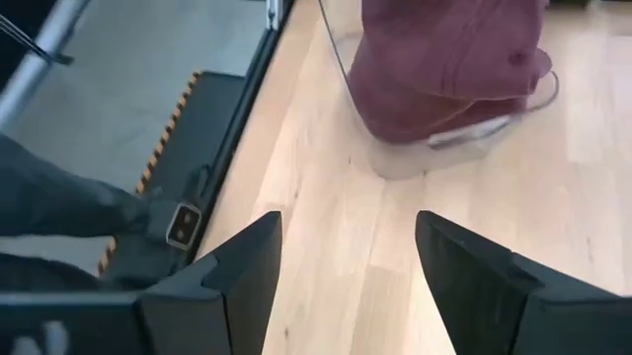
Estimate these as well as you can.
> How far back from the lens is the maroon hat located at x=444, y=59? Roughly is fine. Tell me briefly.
I'd estimate 26 cm.
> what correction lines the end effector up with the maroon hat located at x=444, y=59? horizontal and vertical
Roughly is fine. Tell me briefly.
10 cm to the right and 6 cm up should do it.
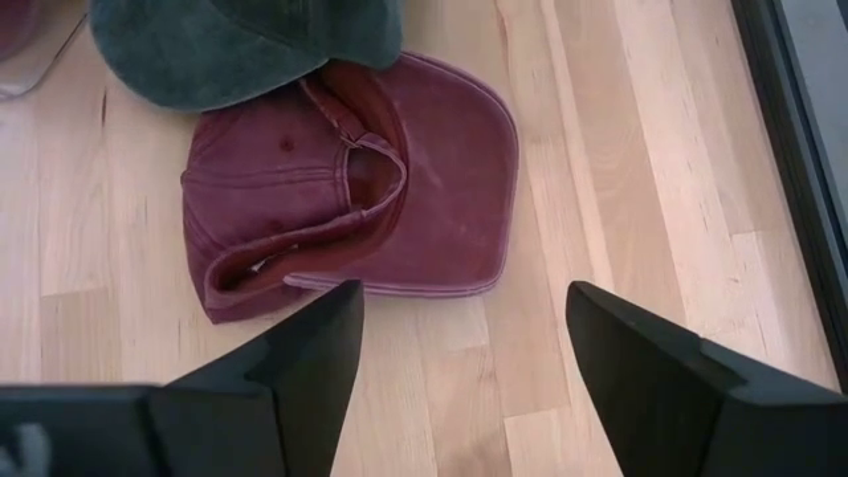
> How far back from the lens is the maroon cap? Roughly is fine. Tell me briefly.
I'd estimate 28 cm.
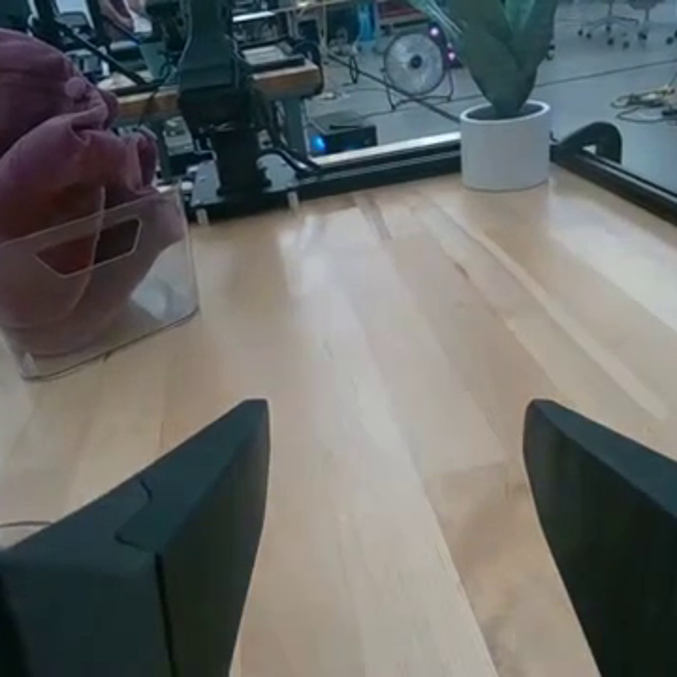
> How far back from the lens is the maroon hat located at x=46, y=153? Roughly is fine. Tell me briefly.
I'd estimate 40 cm.
